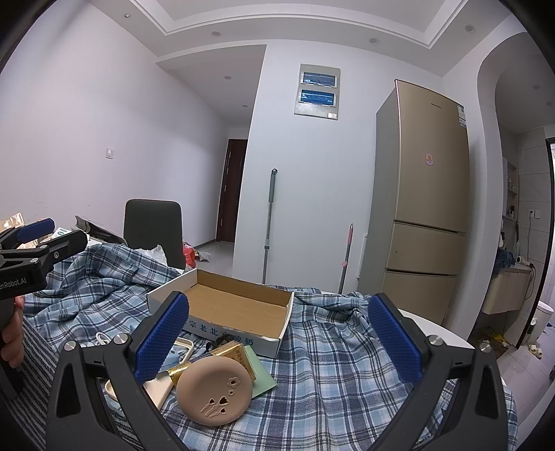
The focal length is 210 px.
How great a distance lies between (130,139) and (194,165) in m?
1.467

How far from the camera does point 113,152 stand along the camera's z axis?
1.439m

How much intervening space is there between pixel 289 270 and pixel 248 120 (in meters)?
3.358

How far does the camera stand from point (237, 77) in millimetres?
2080

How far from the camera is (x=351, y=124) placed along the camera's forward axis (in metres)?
1.370

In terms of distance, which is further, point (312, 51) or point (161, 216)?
point (312, 51)

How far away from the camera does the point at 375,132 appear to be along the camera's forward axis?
135.1 centimetres

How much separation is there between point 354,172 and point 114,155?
2.089 metres

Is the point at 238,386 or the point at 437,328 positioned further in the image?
the point at 437,328

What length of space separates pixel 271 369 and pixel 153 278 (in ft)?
1.090

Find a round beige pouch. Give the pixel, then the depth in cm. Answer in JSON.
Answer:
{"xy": [214, 392], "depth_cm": 15.4}

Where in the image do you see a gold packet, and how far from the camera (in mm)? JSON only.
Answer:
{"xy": [229, 350], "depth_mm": 195}

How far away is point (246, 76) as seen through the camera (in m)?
2.058

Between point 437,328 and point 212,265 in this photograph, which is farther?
point 212,265

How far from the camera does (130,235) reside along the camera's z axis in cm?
101.3

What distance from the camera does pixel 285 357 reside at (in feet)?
0.937

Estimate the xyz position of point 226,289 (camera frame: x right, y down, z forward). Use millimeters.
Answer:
(-118, 134, 476)

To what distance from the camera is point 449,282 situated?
0.917 metres

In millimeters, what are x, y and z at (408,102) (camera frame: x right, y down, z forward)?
(722, -708, 842)
